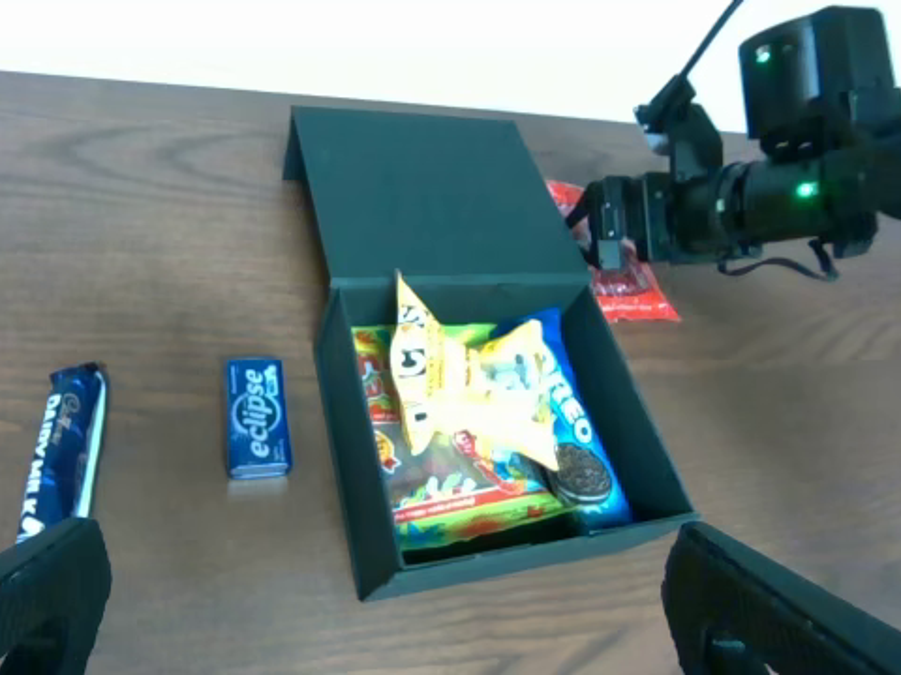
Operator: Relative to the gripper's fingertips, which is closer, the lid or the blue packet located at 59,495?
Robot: the blue packet
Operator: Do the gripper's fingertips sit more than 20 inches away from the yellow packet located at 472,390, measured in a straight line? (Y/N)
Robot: N
